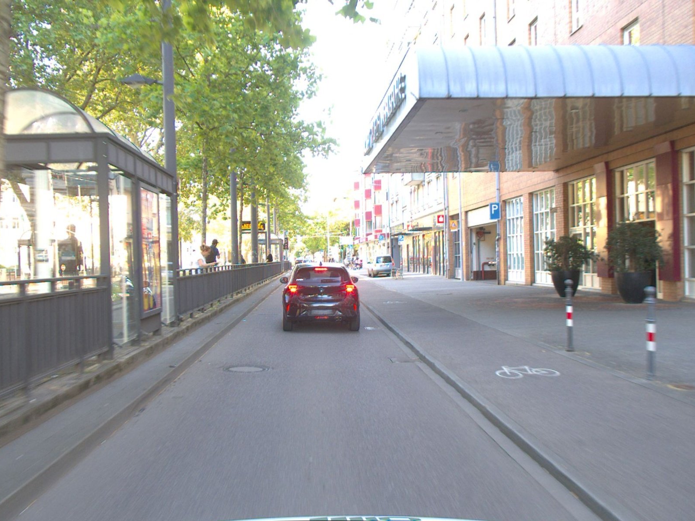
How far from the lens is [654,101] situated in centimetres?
1481

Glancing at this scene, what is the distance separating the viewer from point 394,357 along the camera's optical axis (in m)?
11.6

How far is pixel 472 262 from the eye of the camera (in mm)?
41654

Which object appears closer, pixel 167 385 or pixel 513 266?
pixel 167 385

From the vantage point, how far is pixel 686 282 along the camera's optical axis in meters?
18.6

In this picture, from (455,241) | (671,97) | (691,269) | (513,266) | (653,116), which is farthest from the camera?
(455,241)

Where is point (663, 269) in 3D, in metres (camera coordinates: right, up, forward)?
(8.27, -0.23, 18.59)

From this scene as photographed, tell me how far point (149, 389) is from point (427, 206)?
46.6m

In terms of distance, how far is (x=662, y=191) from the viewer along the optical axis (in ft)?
62.6

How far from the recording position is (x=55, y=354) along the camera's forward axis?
21.2 ft

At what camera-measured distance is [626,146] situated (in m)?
21.1

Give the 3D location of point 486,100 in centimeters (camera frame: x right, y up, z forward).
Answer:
(283, 311, 1430)

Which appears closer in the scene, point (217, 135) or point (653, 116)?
point (653, 116)

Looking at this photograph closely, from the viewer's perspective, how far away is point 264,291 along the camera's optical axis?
30.5 m

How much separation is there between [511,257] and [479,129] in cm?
1663

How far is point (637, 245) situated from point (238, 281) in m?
11.9

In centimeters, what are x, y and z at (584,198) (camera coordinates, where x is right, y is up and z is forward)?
(838, 211, 2504)

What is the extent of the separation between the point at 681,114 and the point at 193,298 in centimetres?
1163

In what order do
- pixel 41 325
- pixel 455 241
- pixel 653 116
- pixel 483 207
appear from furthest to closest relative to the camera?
pixel 455 241, pixel 483 207, pixel 653 116, pixel 41 325

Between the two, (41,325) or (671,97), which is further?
(671,97)

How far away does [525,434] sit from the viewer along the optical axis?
6.27 m

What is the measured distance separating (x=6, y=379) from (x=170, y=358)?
4878mm

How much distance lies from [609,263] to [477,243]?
75.1 ft
